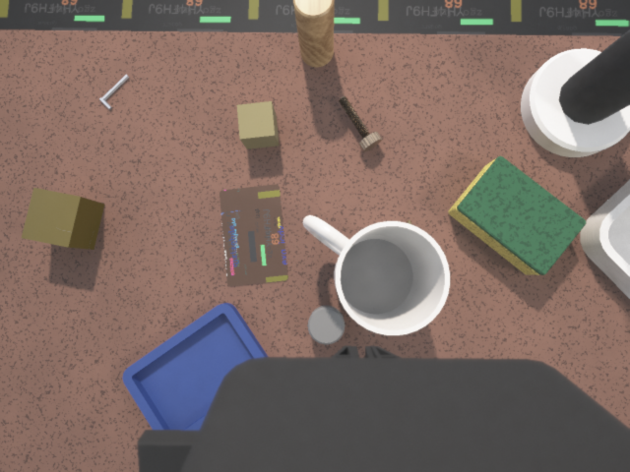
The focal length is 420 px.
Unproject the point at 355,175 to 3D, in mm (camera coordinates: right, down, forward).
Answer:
(36, -54, 376)

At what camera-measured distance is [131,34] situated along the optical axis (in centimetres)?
39.5

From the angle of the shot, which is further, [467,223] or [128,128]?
[128,128]

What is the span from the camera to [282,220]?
374 millimetres

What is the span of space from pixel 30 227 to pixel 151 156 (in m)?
0.113

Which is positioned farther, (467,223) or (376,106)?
(376,106)

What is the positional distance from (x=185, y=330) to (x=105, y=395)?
9.4cm

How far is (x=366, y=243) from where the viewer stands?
36.6 centimetres

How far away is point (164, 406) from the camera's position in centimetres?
36.2

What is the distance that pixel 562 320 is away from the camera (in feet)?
1.176

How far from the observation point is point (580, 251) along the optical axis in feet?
1.190

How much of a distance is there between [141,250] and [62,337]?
0.337ft

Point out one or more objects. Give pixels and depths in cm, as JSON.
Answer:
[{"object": "cylinder", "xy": [326, 324], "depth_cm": 34.3}, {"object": "cube", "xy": [258, 125], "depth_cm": 35.3}, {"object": "sponge", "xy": [517, 217], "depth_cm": 33.6}, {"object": "bolt", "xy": [360, 127], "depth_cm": 36.6}, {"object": "mug", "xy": [387, 274], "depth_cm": 36.3}, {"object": "tray", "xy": [190, 369], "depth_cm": 36.4}]

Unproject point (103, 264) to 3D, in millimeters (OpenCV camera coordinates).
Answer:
(-188, 25, 378)

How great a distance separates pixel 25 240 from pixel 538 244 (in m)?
0.441

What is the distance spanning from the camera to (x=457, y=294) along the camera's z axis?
0.364m

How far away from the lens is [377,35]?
1.267 feet
